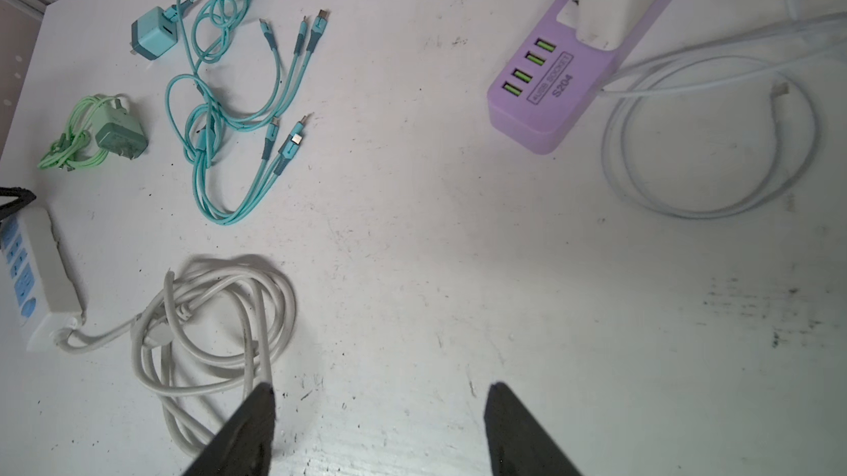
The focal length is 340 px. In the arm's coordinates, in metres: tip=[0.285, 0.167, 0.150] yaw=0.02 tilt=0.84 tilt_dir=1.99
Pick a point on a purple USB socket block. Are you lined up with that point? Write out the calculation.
Purple USB socket block: at (558, 85)
Where the gripper would land if lowered vertically: (465, 349)
Error right in the image ≈ 0.070 m
Error up in the image ≈ 0.140 m
Image right, in the arm's axes = (cos(yaw), sin(yaw)) = (cos(0.02), sin(0.02)) = (1.000, 0.020)
Image up, in the arm's axes = (-sin(yaw), cos(yaw)) = (-0.020, 1.000)
Move = error right × image right + error up × image up = 0.070 × (1.000, 0.020) + 0.140 × (-0.020, 1.000) = (0.067, 0.141) m
Target = tip + move = (0.285, 0.167) + (0.067, 0.141) = (0.352, 0.308) m
Length of the move = √(0.067² + 0.141²) = 0.156 m
Lined up (within 0.02 m)? 0.156 ≥ 0.02, so no
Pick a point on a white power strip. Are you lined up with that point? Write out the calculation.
White power strip: at (48, 304)
Where the gripper would land if lowered vertically: (465, 349)
Error right in the image ≈ -0.422 m
Error up in the image ≈ 0.030 m
Image right, in the arm's axes = (cos(yaw), sin(yaw)) = (cos(0.02), sin(0.02)) = (1.000, 0.020)
Image up, in the arm's axes = (-sin(yaw), cos(yaw)) = (-0.020, 1.000)
Move = error right × image right + error up × image up = -0.422 × (1.000, 0.020) + 0.030 × (-0.020, 1.000) = (-0.423, 0.022) m
Target = tip + move = (0.285, 0.167) + (-0.423, 0.022) = (-0.138, 0.189) m
Length of the move = √((-0.423)² + 0.022²) = 0.424 m
Lined up (within 0.02 m)? 0.424 ≥ 0.02, so no
